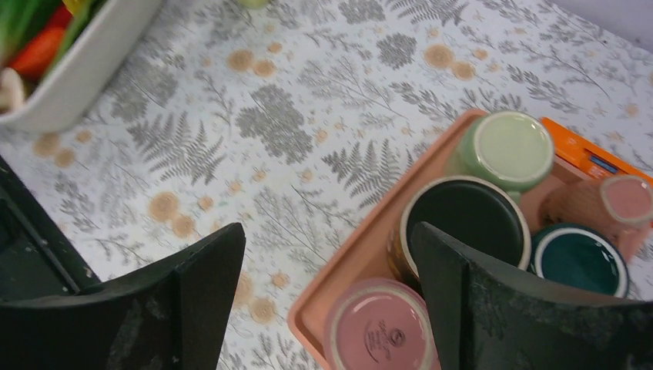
If you stood in front of the camera looking at it, would the green mug at column 504, row 152 be on your left?
A: no
B: yes
Answer:
B
If detections are sorted by top-left-origin y in descending order, which comes first, the green mug at column 504, row 152 or the dark teal mug at column 577, row 260?
A: the green mug
B: the dark teal mug
Answer:
B
If you scatter-plot the objects' pixel coordinates on matplotlib's default y-up axes without inverting them, which of the green mug at column 504, row 152 or the dark teal mug at column 577, row 260 is plotted lower?
A: the green mug
B: the dark teal mug
Answer:
A
